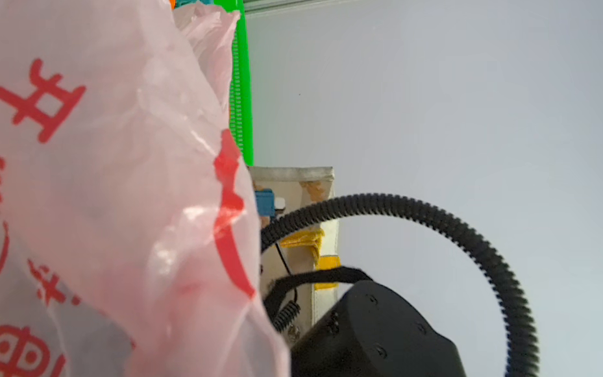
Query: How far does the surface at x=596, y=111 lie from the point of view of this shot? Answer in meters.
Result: It's about 0.82 m away.
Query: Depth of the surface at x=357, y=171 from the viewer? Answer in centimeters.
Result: Roughly 83 cm.
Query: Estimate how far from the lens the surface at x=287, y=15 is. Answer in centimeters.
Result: The camera is 84 cm from the surface at x=287, y=15.
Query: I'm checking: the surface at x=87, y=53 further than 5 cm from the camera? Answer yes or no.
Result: Yes
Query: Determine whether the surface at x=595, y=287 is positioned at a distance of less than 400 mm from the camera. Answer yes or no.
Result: No
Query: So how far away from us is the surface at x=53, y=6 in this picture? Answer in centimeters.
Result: About 9 cm.
